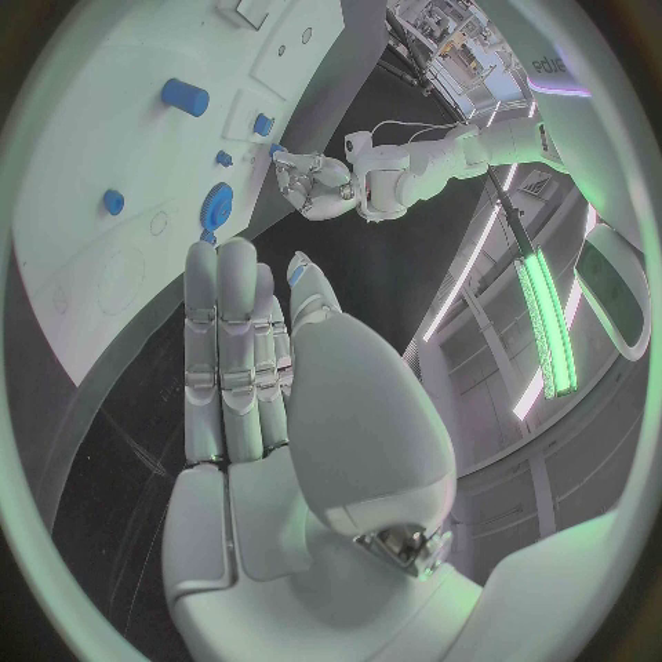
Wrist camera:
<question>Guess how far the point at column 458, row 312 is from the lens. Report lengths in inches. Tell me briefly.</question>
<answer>Close to 100.5 inches.</answer>
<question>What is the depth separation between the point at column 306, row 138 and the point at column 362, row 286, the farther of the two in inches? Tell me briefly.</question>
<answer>The point at column 362, row 286 is farther by 32.7 inches.</answer>
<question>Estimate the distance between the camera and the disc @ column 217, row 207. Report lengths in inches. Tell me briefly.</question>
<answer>It's 8.3 inches away.</answer>
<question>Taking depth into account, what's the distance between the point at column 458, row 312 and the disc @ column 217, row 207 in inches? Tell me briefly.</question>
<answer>roughly 129.9 inches</answer>
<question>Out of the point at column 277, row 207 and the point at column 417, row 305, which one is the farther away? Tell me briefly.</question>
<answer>The point at column 417, row 305 is more distant.</answer>
